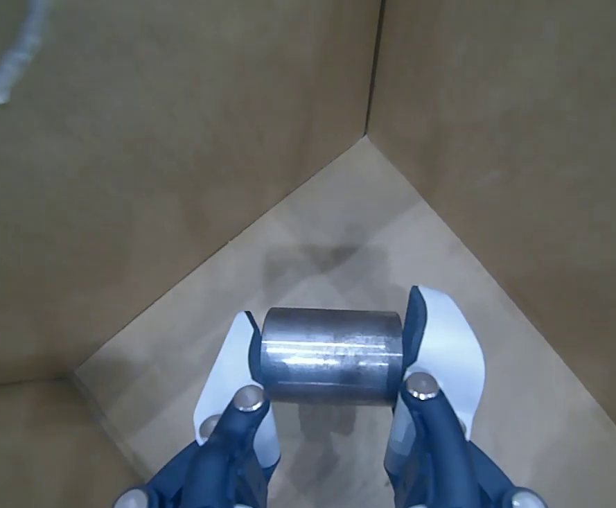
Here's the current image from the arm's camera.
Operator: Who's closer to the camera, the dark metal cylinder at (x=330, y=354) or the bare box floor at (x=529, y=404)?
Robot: It looks like the dark metal cylinder is nearer.
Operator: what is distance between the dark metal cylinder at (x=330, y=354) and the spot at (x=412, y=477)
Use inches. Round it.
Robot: My estimate is 2 inches.
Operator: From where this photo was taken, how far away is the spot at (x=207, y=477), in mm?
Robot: Around 66 millimeters.
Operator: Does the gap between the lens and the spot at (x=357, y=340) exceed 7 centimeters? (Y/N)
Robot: Y
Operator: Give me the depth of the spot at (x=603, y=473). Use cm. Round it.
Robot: It's 16 centimeters away.
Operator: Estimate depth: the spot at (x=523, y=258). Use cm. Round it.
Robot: It's about 18 centimeters away.
